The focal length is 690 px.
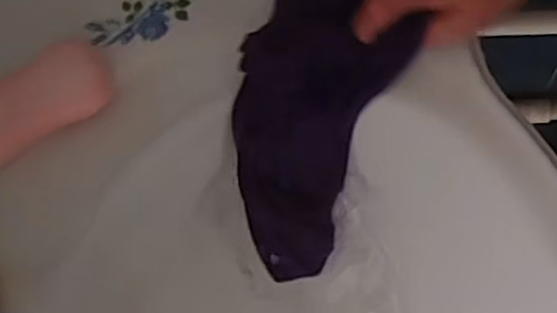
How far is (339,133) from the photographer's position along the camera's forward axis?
17.12 inches

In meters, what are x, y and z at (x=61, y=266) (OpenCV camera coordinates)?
(-0.124, 0.063, 0.426)

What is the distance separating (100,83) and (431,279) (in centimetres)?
24.0

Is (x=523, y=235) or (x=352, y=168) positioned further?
(x=352, y=168)

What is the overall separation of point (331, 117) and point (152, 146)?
11.2 cm

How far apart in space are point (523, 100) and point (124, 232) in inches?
25.71

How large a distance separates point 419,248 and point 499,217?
0.058 m

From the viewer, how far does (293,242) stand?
45.3 centimetres

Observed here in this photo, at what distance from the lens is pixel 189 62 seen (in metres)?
0.448

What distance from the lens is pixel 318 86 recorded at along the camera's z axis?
1.377 feet

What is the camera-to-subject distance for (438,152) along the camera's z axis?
0.432 m

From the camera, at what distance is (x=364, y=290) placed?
0.464 m

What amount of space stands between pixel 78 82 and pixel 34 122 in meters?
0.034

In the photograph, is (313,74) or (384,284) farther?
(384,284)

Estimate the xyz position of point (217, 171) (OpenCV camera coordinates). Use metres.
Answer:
(-0.038, 0.009, 0.455)

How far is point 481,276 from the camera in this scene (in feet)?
1.406

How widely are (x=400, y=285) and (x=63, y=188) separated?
0.217 metres

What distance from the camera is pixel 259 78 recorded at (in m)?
0.413

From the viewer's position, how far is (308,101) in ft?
1.386

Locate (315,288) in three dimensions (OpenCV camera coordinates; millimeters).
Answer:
(25, 88, 472)
